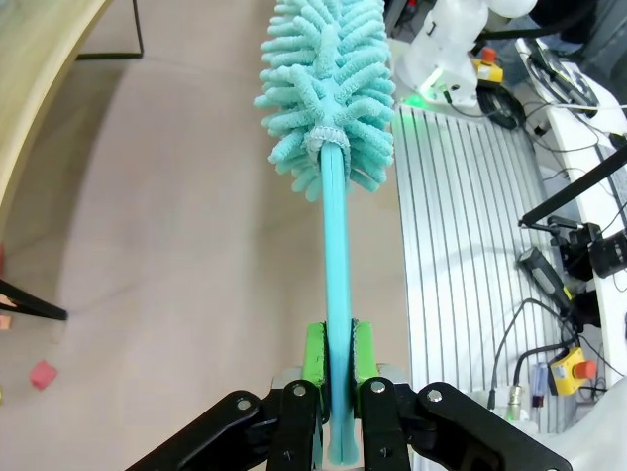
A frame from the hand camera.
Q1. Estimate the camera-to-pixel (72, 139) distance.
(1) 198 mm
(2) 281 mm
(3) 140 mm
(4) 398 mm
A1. (4)

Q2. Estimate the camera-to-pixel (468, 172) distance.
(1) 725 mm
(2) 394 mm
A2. (1)

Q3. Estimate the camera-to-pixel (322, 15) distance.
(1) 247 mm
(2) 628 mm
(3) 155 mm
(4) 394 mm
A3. (3)

